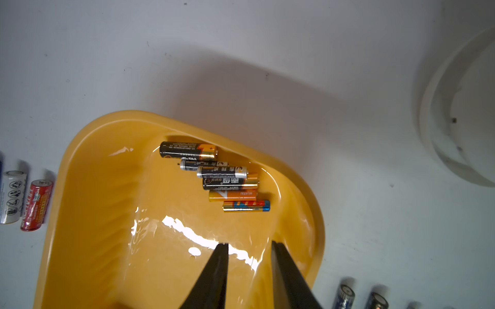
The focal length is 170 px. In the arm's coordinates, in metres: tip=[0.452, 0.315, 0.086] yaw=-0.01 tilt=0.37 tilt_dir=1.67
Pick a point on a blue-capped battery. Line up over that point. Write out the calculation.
Blue-capped battery: pixel (346, 295)
Where the gripper would land: (250, 208)
Error right in the image ≈ 0.092 m
Error up in the image ≈ -0.081 m
Image right, in the arm's axes = (cos(yaw), sin(yaw)) = (cos(-0.01), sin(-0.01)) = (1.000, -0.010)
Image up, in the arm's axes = (-sin(yaw), cos(yaw)) = (0.010, 1.000)
Move = error right * image right + error up * image up = 0.092 * (1.000, -0.010) + (-0.081) * (0.010, 1.000) = (0.091, -0.082) m
New position = tip + move = (0.452, 0.315) + (0.091, -0.082) = (0.543, 0.233) m
Length of the move = sqrt(0.091^2 + (-0.082)^2) = 0.122 m
Lined up before the move (within 0.02 m)? 0.122 >= 0.02, so no
